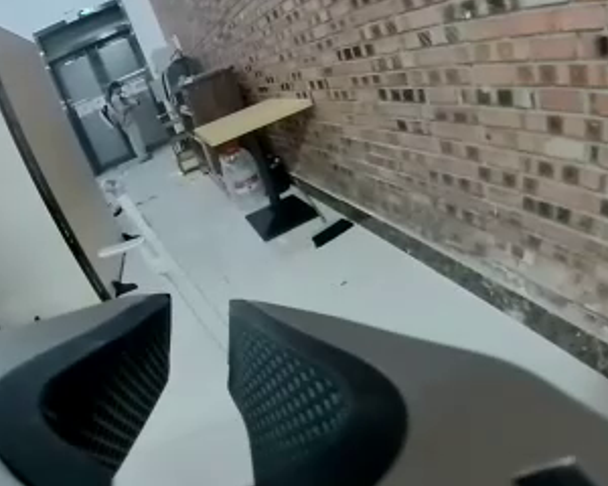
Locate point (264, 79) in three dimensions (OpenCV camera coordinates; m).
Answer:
(-0.229, -1.129, 1.938)

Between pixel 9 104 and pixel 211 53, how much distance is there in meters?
2.222

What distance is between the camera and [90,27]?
3.768m

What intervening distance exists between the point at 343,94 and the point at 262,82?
92.5 cm

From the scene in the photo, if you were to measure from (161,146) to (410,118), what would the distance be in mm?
5101

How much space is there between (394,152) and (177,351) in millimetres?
1262

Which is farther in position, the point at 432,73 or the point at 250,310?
the point at 432,73

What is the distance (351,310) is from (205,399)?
0.662 metres

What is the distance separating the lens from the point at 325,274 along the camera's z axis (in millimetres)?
1568

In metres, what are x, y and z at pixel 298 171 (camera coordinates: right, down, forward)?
(-0.025, -0.521, 2.257)

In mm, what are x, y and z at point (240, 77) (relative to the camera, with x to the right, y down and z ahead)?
(-485, -1386, 2300)

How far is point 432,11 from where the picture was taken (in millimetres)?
730

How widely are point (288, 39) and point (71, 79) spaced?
5362mm

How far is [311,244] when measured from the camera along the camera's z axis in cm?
179.4

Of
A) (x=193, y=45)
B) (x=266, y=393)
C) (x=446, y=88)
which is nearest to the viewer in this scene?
(x=266, y=393)

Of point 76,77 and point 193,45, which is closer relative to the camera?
point 193,45

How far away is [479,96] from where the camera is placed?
0.803 metres

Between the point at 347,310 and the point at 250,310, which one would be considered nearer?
the point at 250,310

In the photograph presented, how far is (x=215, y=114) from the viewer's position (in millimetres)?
2127

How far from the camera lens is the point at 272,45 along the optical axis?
5.128ft

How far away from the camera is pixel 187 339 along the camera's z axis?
4.527 ft

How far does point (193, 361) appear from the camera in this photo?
4.164 feet

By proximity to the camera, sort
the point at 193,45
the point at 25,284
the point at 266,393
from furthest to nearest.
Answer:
the point at 193,45, the point at 25,284, the point at 266,393
